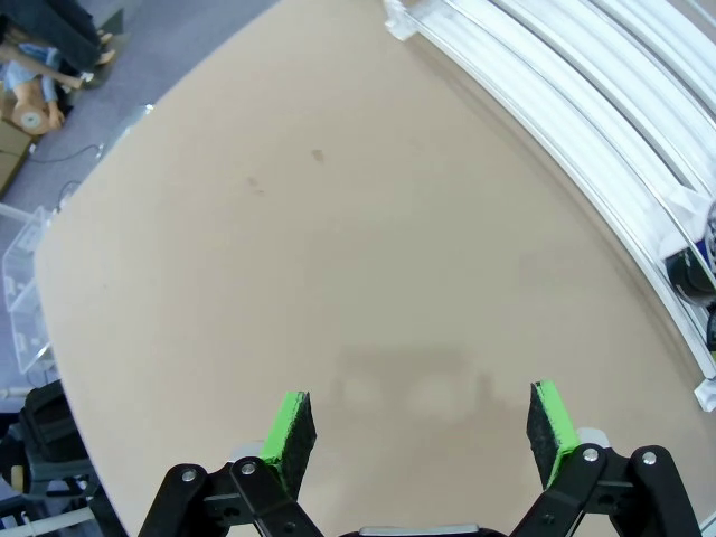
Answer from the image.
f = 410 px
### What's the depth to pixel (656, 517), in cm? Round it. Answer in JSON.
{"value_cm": 6}

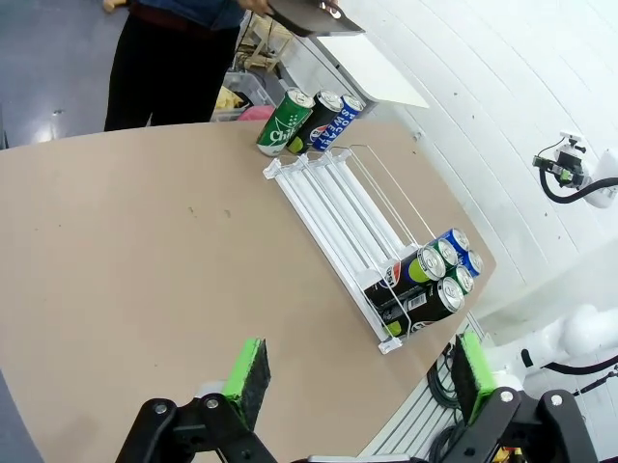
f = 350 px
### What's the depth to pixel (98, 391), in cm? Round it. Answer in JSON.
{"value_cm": 29}

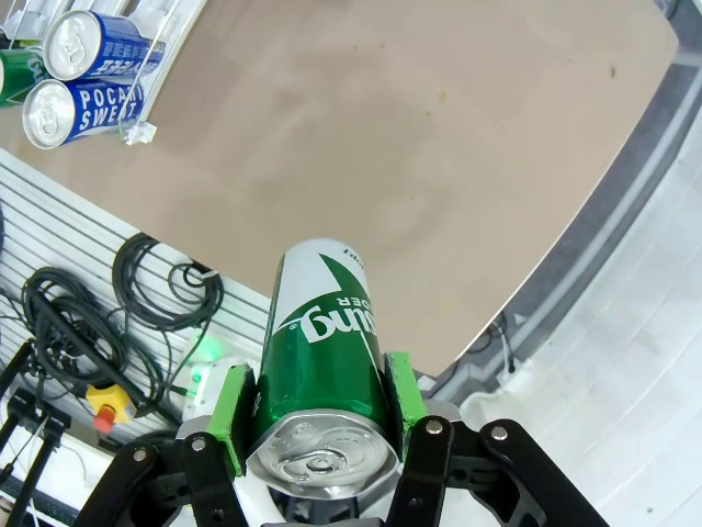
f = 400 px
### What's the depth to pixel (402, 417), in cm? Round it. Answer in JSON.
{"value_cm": 11}

